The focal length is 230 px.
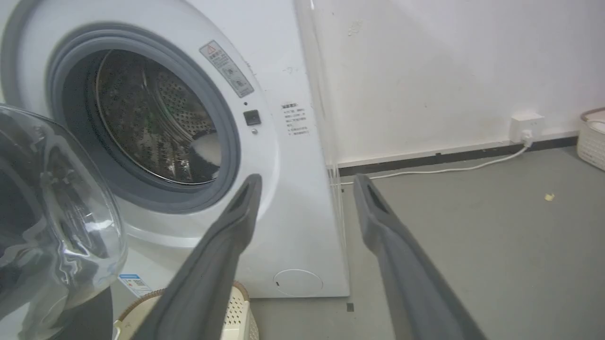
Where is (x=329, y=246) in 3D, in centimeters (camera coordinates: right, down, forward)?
(5.6, 15.1, 44.9)

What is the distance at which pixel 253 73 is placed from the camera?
11.63 inches

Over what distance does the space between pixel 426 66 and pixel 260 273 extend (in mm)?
787

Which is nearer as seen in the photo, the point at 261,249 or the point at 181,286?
the point at 181,286

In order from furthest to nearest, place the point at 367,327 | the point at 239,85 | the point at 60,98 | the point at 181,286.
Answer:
the point at 367,327, the point at 60,98, the point at 239,85, the point at 181,286

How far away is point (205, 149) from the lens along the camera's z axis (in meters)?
0.629

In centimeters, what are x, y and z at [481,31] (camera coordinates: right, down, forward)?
(55.1, -41.6, 67.7)

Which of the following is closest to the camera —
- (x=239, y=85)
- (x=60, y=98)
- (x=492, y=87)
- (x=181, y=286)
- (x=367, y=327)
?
(x=181, y=286)

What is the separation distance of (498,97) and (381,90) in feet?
1.301

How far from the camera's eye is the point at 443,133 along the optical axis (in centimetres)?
84.4

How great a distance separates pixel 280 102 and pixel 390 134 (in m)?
0.671

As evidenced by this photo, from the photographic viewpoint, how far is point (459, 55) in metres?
0.715

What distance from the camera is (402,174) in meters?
0.915

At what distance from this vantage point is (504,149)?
840 mm

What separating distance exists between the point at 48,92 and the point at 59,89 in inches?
1.22

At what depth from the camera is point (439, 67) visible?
2.430ft

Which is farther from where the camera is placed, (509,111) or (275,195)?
(509,111)

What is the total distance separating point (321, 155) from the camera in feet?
1.134

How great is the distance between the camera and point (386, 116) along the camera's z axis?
2.755ft

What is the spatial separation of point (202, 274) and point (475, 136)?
103.6 centimetres

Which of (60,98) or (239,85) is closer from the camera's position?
(239,85)

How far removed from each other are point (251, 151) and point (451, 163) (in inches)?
33.06

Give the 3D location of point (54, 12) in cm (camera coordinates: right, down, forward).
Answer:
(-34.2, -21.8, 29.6)
